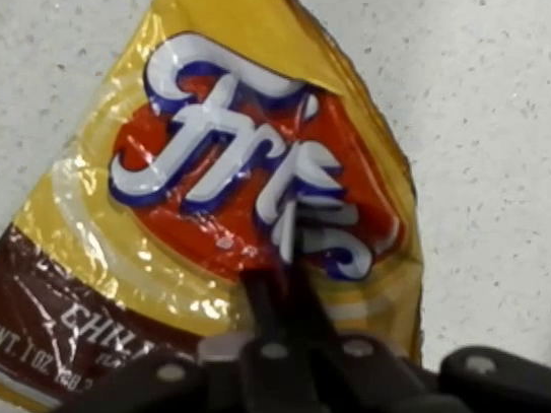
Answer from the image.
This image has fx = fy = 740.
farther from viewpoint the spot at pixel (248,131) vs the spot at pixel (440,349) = spot at pixel (440,349)
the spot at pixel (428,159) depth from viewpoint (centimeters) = 32
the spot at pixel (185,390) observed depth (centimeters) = 11
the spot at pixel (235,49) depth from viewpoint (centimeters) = 15
